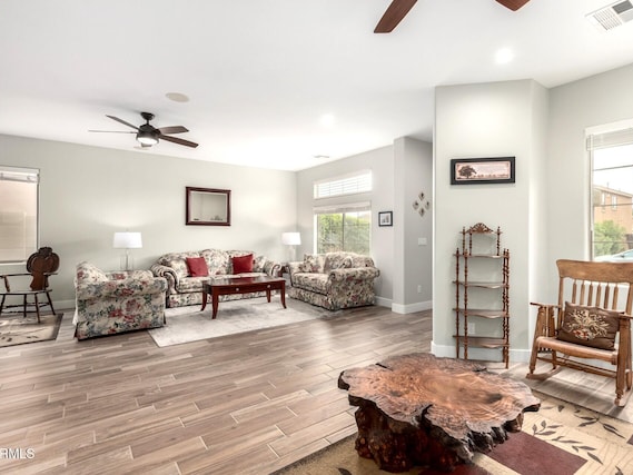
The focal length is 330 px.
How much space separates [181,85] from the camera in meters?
3.41

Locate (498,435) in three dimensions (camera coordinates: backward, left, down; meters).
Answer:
(-1.44, -0.78, 0.85)

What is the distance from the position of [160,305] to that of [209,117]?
8.45ft

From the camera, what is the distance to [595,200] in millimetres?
3329

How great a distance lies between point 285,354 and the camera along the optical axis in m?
3.52

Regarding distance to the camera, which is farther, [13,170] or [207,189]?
[207,189]

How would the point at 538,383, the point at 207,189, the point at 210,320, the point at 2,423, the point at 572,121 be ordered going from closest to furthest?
the point at 2,423
the point at 538,383
the point at 572,121
the point at 210,320
the point at 207,189

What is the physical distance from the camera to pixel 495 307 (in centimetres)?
343

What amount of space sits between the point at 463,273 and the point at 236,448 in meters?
2.66

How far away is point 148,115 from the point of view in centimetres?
417

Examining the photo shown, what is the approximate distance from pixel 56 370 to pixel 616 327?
4.76 m

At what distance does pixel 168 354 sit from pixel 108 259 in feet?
10.9

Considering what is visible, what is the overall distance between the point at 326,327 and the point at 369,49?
3302 millimetres

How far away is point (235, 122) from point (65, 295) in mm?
4081

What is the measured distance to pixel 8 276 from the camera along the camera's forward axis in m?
4.97

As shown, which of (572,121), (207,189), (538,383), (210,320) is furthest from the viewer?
(207,189)

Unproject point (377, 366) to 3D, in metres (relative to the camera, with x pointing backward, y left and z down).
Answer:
(-2.05, -0.37, 0.79)

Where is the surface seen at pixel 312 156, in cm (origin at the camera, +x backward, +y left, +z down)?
(-650, 9, -158)

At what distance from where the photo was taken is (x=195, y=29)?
2484mm

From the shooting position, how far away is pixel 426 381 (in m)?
1.86

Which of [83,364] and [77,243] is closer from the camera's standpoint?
[83,364]

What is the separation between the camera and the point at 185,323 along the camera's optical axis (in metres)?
4.67

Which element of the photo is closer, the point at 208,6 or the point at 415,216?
the point at 208,6
